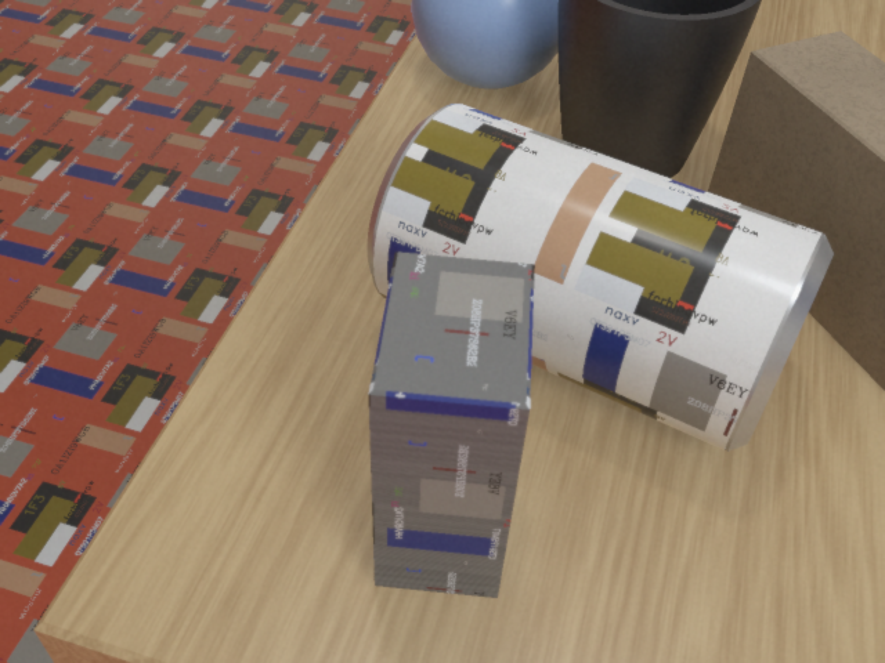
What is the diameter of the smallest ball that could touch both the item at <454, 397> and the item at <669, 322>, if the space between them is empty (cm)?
2.1cm

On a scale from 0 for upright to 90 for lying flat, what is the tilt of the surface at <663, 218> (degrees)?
79 deg

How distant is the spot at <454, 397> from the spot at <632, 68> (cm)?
17.8cm

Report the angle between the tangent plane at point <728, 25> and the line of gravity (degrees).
4 deg

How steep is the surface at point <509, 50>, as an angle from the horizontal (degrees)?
89 deg

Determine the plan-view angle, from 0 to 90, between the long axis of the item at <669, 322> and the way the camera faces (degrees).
62 deg

